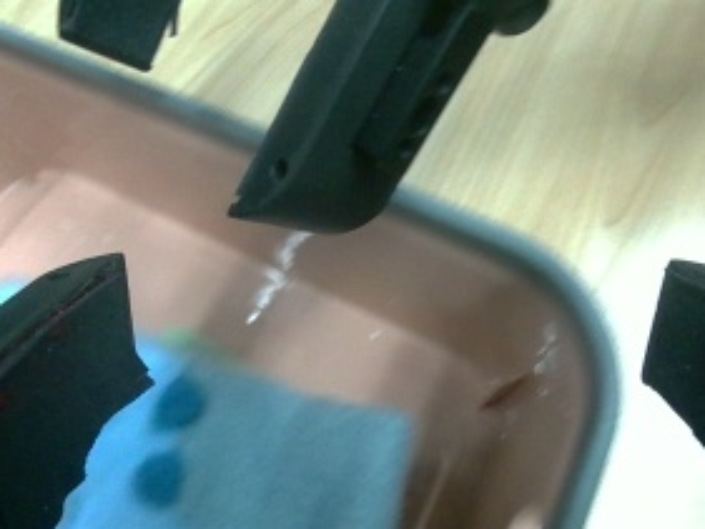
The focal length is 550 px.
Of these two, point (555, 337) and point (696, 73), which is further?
point (696, 73)

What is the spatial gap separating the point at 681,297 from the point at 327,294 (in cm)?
15.3

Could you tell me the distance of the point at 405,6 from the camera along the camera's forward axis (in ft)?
0.227

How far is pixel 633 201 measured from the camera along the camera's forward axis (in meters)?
0.241

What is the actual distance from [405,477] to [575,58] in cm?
21.8

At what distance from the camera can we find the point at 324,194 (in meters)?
0.080

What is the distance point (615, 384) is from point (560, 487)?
0.086 feet

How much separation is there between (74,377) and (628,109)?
0.883ft

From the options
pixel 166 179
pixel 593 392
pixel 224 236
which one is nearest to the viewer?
pixel 593 392

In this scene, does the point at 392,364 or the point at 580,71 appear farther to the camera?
the point at 580,71

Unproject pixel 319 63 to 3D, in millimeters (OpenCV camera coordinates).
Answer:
(-4, -27, 72)

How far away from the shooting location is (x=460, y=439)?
20.1 centimetres

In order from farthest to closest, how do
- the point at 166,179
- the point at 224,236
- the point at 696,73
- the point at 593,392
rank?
the point at 696,73 > the point at 224,236 > the point at 166,179 > the point at 593,392

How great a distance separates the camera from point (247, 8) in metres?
0.301

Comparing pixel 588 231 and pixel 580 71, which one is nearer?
pixel 588 231

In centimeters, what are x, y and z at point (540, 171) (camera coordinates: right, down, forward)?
(8.5, -4.2, 24.9)

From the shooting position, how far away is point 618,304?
0.222 m

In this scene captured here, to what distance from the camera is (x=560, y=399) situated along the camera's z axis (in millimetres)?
143

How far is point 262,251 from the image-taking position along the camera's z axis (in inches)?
8.97

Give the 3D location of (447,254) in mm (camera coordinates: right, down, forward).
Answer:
(26, -3, 152)

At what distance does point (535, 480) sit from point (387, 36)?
118mm

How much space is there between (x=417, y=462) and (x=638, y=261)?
124mm

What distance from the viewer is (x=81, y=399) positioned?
73 mm
